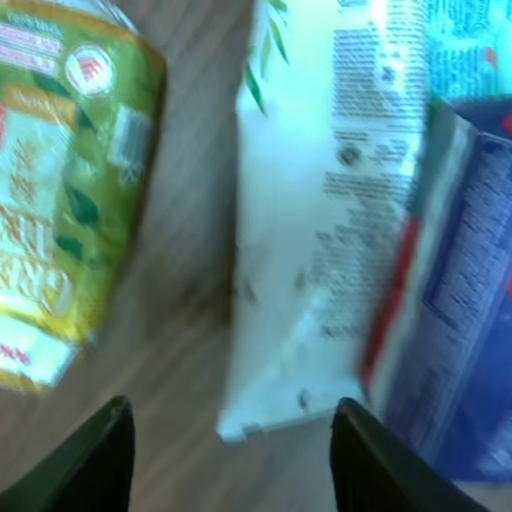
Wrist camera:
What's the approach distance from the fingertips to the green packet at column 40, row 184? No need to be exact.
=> 8 cm
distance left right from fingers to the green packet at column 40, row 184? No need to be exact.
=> 7 cm to the left
